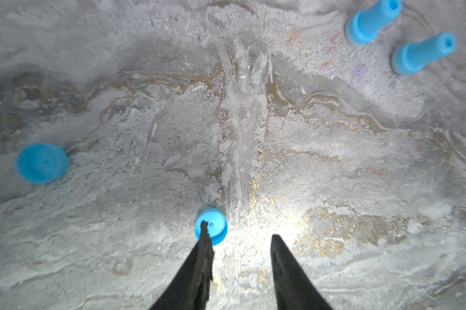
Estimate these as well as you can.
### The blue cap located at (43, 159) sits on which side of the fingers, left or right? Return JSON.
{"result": "left"}

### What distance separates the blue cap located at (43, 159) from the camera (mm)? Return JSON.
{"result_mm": 123}

